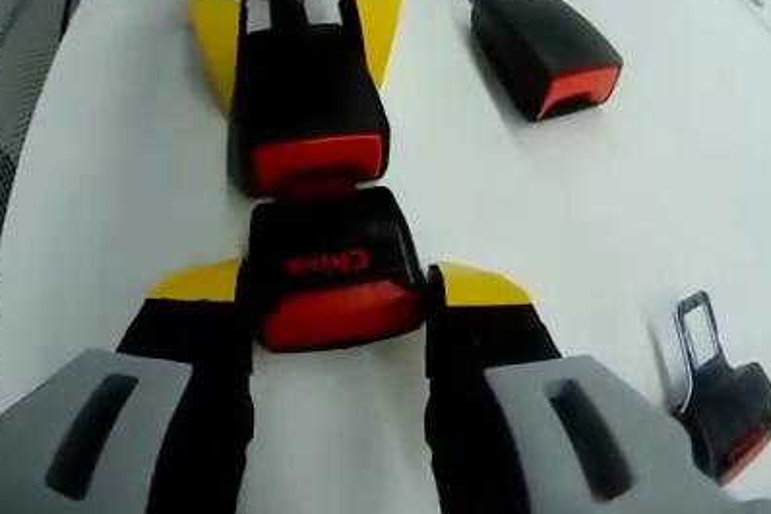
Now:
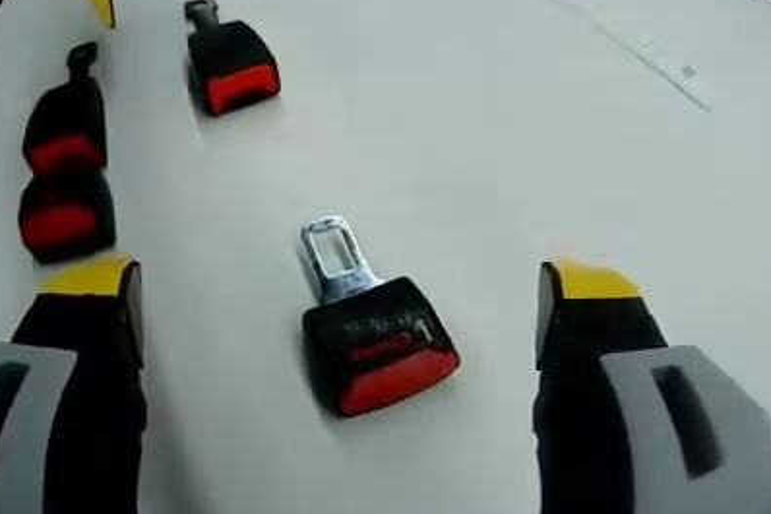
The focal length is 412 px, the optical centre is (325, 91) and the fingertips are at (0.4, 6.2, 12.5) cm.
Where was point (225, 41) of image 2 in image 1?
[550, 18]
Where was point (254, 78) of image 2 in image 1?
[599, 81]
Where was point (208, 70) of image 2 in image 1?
[543, 57]
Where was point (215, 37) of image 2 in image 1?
[534, 9]
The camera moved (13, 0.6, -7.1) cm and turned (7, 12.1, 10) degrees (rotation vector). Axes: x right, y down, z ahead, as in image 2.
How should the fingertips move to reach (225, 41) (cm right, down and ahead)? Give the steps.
In image 1: (550, 18)
Lens distortion: too large to triangulate
Depth by eye ≈ 26.9 cm
Right of the camera ≈ -6.7 cm
Down from the camera ≈ -3.3 cm
From the fingertips = (right, down, depth) - fingertips = (-6.7, -3.3, 26.9) - (0.4, 6.2, 12.5) = (-7.1, -9.5, 14.4) cm
Between the fingers? no
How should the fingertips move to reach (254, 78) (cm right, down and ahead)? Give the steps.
In image 1: (599, 81)
Lens distortion: too large to triangulate
Depth by eye ≈ 25.2 cm
Right of the camera = (x - centre x) × depth / focal length = (254 - 325) × 25.2 / 412 = -4.3 cm
Down from the camera = (y - centre y) × depth / focal length = (78 - 91) × 25.2 / 412 = -0.8 cm
From the fingertips = (right, down, depth) - fingertips = (-4.3, -0.8, 25.2) - (0.4, 6.2, 12.5) = (-4.7, -7.0, 12.7) cm
Between the fingers? no
